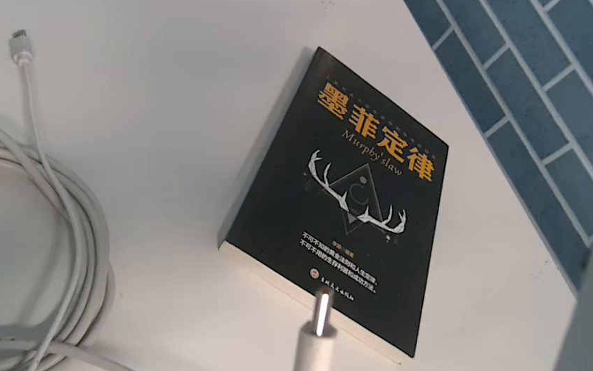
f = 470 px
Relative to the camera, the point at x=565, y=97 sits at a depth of 49.9 cm.
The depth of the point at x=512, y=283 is 41.5 cm.
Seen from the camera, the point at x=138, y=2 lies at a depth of 34.9 cm.
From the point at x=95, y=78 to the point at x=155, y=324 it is 15.2 cm.
